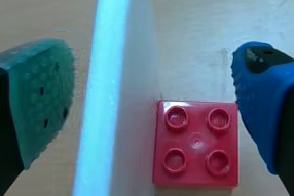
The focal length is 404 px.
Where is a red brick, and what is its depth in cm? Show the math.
Location: (196, 144)
Edges: (195, 187), (197, 102)
Span in pixels = √((197 − 195)² + (187 − 102)²) = 85 px
Actual span ≈ 3.4 cm
Distance = focal length × actual span ÷ span in pixels = 404 × 3.4 ÷ 85 = 16.2 cm
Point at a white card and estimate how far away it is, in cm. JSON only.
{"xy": [113, 80], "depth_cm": 8.3}
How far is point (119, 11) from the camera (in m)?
0.088
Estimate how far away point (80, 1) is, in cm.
21.5
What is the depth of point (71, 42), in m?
0.205
